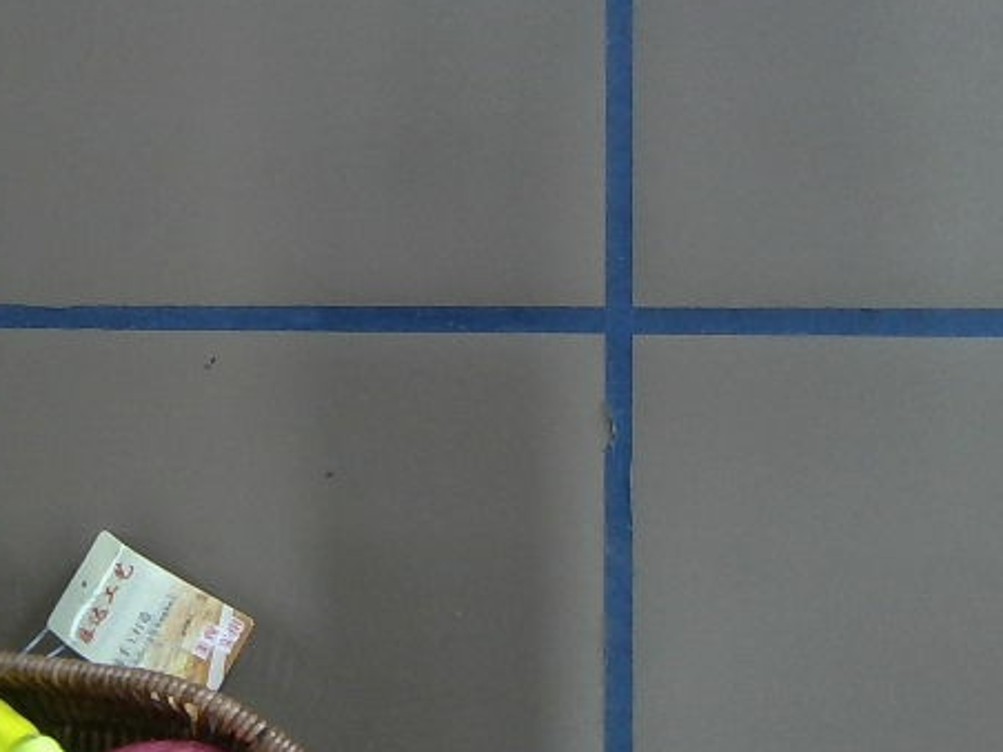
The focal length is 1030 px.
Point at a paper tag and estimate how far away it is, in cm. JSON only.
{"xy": [127, 613], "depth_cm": 39.5}
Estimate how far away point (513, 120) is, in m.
0.395
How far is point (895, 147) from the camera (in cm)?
36.9
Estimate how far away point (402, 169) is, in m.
0.401
